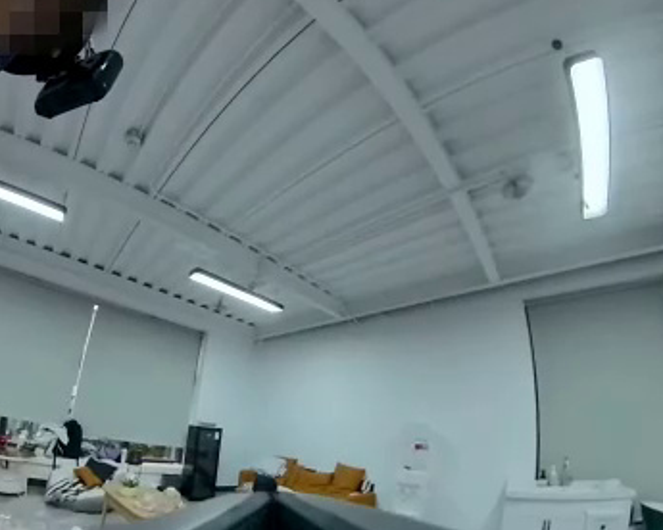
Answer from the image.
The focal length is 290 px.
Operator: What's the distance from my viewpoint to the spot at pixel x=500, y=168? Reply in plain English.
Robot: Close to 1.94 meters.
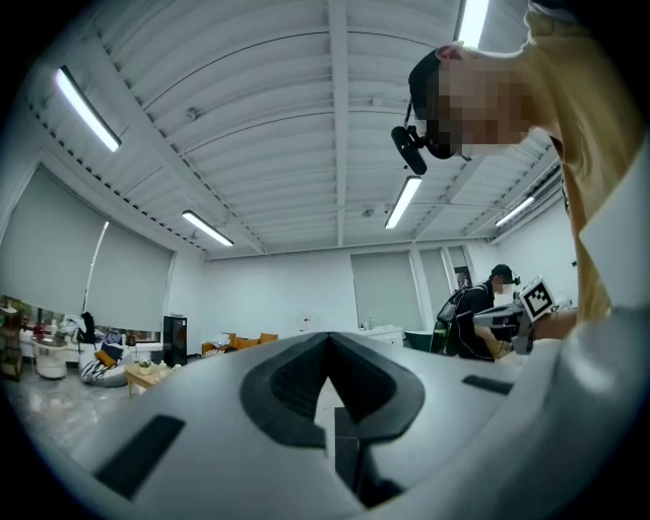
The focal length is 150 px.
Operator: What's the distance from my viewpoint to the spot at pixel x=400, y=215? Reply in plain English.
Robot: Close to 2.17 meters.
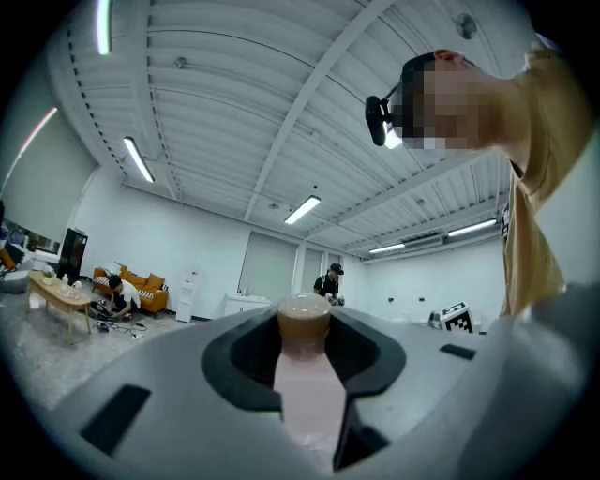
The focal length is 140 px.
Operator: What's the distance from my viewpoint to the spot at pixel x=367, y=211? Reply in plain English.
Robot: Close to 2.46 meters.
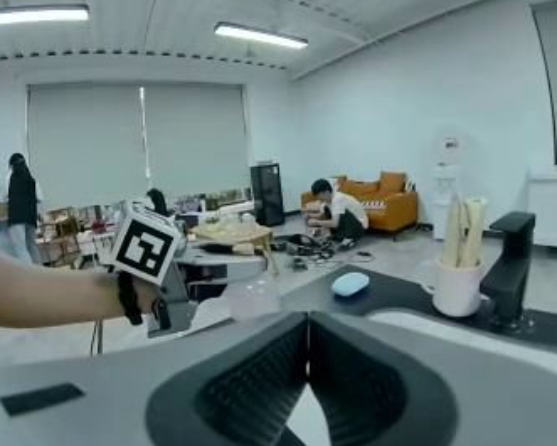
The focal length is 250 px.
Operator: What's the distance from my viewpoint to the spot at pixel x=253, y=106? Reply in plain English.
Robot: Close to 4.16 meters.
